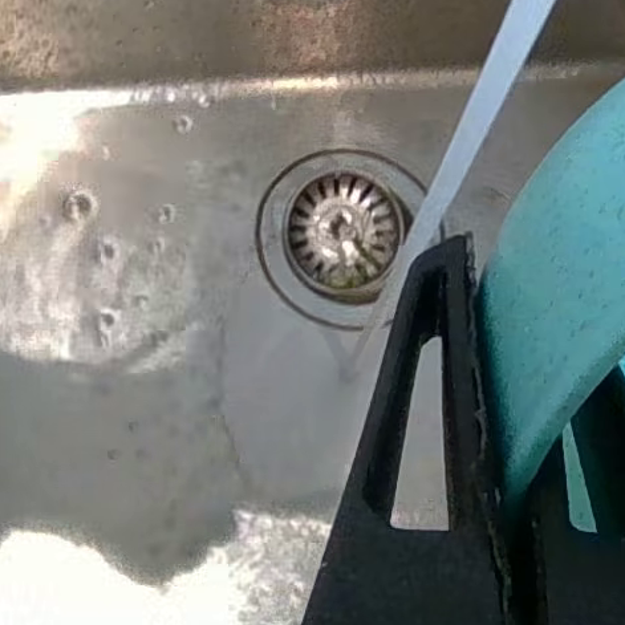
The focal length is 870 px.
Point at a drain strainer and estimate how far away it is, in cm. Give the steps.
Pixel: (341, 201)
Endpoints: (294, 308), (363, 152)
Apparent span = √((363 - 294)² + (308 - 152)²) = 171 px
True span ≈ 10.0 cm
Distance = focal length · true span / apparent span = 870 · 10.0 / 171 = 50.9 cm
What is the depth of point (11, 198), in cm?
45.9
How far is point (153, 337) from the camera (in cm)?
45.4
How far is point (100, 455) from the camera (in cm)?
43.6
